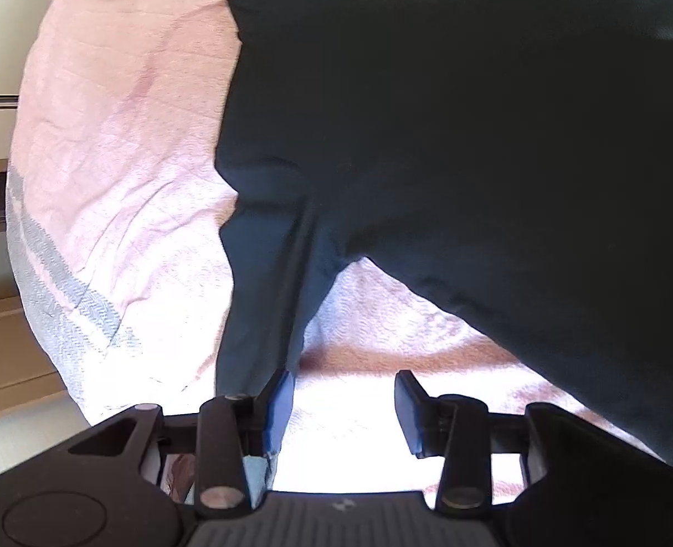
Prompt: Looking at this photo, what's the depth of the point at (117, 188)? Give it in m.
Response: 0.518m.

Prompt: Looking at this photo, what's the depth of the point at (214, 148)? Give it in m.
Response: 0.397m.

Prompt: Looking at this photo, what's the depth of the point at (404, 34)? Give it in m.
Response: 0.243m.

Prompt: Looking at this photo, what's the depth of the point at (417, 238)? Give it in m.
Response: 0.270m.

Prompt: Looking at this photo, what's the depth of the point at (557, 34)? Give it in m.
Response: 0.188m.

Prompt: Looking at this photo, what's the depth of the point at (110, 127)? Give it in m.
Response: 0.515m.

